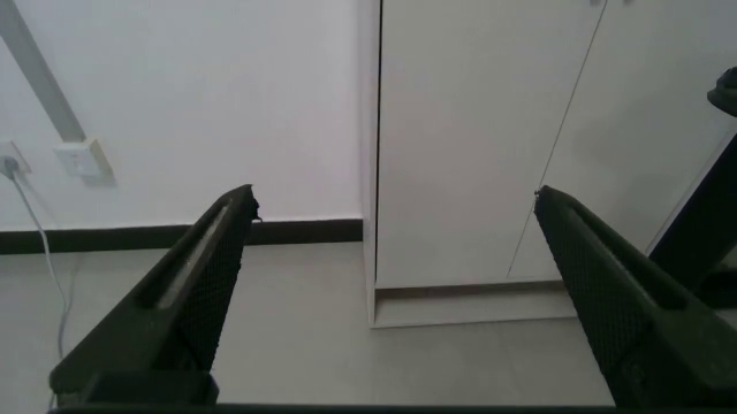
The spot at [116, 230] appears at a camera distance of 74.4 cm.
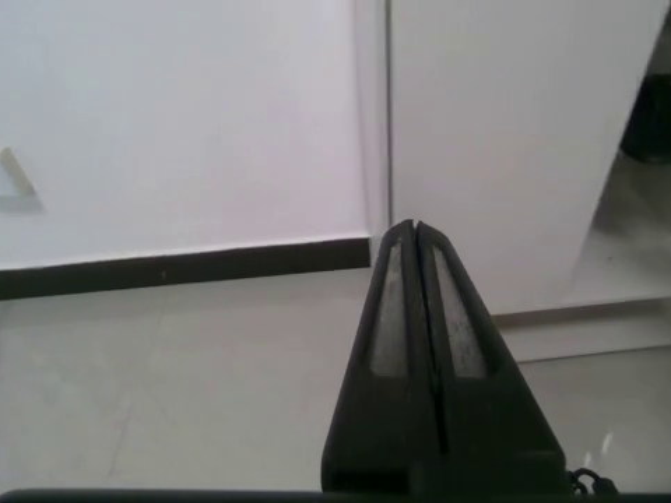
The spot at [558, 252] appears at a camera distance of 47.5 cm.
